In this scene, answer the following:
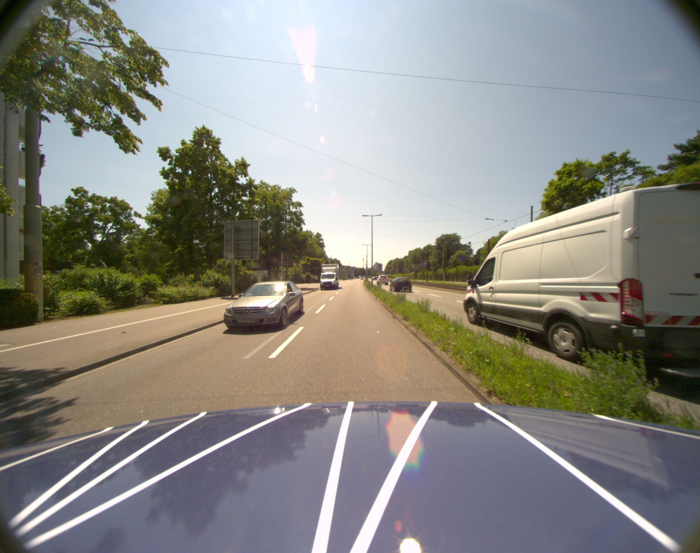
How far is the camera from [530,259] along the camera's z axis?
16.8 feet

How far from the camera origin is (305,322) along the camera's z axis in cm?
912

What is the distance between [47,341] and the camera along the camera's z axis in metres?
6.17

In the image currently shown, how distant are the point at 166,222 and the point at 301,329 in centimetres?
2476

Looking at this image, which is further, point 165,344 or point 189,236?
point 189,236

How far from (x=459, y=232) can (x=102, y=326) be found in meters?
79.1

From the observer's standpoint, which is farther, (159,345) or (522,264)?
(159,345)

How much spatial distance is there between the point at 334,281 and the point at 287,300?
21.9 m

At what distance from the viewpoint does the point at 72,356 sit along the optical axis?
517 centimetres

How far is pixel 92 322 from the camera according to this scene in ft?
28.0

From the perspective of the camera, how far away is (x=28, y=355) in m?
5.16

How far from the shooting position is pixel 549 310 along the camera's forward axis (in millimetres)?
4517

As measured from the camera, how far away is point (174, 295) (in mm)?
13326

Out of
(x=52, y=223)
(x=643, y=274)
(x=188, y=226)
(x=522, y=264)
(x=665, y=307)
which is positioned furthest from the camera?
(x=52, y=223)

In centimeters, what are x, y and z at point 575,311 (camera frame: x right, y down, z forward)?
(364, 52, 399)

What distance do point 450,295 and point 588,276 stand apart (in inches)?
591

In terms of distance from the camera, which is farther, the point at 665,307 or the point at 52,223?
the point at 52,223

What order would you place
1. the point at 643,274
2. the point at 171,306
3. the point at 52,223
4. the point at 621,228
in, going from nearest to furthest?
the point at 643,274 < the point at 621,228 < the point at 171,306 < the point at 52,223

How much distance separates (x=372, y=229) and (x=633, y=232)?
2608 centimetres

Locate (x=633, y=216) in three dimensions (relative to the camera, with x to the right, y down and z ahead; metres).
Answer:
(3.77, -0.83, 3.29)

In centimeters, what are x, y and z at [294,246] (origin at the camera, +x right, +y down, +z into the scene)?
(-717, -414, 3093)

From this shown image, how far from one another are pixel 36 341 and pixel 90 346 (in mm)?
1663

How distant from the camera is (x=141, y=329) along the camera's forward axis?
7.73m
